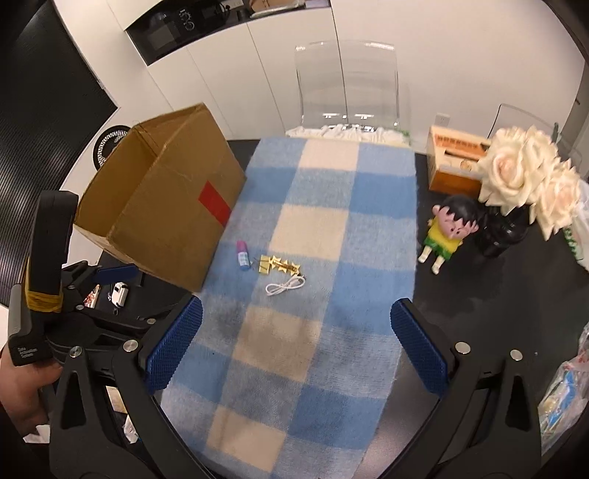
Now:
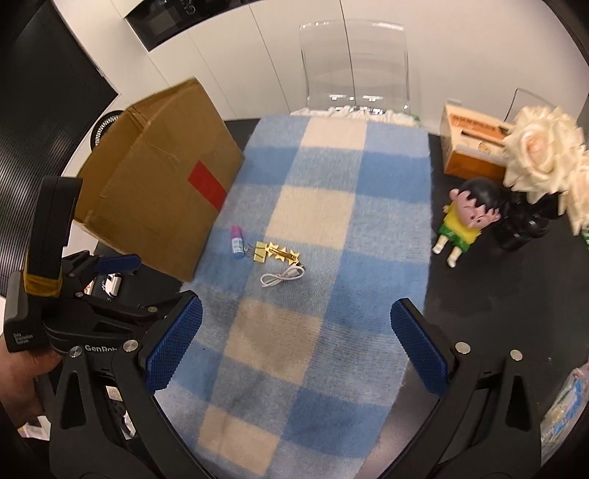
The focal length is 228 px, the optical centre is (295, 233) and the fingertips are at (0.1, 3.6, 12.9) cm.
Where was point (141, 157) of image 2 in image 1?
[157, 178]
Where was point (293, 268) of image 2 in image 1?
[295, 278]
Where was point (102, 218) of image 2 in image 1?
[123, 233]
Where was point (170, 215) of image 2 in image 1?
[183, 231]
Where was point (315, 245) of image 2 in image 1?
[314, 257]
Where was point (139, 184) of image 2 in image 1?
[156, 202]
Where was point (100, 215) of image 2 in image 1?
[121, 230]
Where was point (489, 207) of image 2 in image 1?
[467, 220]
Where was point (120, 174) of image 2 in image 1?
[139, 193]
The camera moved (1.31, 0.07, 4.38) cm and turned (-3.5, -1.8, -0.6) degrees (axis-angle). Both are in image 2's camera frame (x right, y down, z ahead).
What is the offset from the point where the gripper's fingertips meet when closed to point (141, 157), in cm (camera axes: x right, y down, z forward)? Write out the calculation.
Match in image 1: (157, 178)
Lens distortion: too large to triangulate
Estimated depth: about 23.5 cm
Right of the camera: about -20.1 cm
Down from the camera: about -9.8 cm
Offset = (right, down, depth) - fingertips = (-20.1, -9.8, 23.5) - (0.1, 3.6, 12.9) = (-20.2, -13.4, 10.6) cm
Is that point where the fingertips would close? no
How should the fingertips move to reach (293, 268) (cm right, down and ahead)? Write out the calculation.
Match in image 1: (295, 278)
Lens distortion: small
Without the rotation = (295, 278) rotated by (3.5, 1.8, 0.6) degrees = (302, 264)
Disparity in x = 302 - 293 = 9 px, too small to triangulate
Estimated depth: about 33.0 cm
Right of the camera = (x - centre x) * depth / focal length = (293 - 295) * 33.0 / 228 = -0.3 cm
Down from the camera = (y - centre y) * depth / focal length = (268 - 233) * 33.0 / 228 = 5.1 cm
Offset = (right, down, depth) - fingertips = (-0.3, 5.1, 33.0) - (0.1, 3.6, 12.9) = (-0.4, 1.5, 20.1) cm
Is that point where the fingertips would close? no
